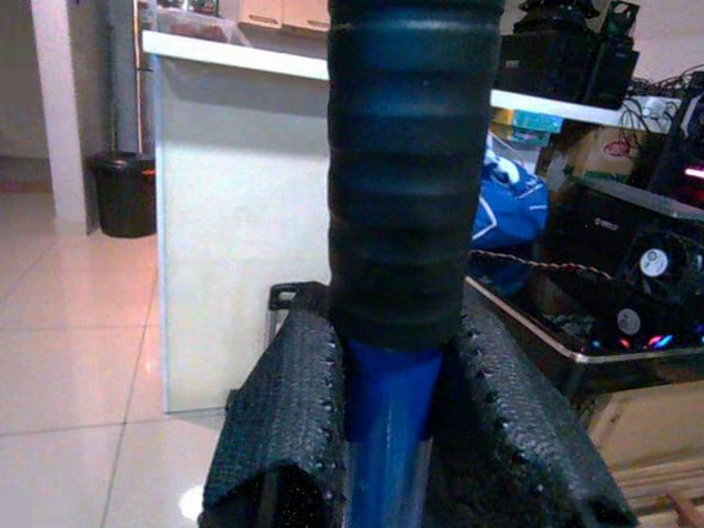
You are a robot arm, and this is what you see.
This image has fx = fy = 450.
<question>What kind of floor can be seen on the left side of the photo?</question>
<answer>The floor is covered in shiny, pale square tiles.</answer>
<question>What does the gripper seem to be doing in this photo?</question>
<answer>It seems to be holding a blue cylindrical object with a black handle upright between its fingers.</answer>
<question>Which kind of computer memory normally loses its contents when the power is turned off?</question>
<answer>RAM</answer>
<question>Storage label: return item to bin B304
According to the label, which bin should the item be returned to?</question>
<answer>The item should be returned to bin B304.</answer>
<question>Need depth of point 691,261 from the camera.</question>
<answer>75.0 centimeters.</answer>
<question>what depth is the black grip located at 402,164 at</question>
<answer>6.2 centimeters.</answer>
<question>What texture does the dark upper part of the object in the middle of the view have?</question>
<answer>It has rounded horizontal ridges running around it.</answer>
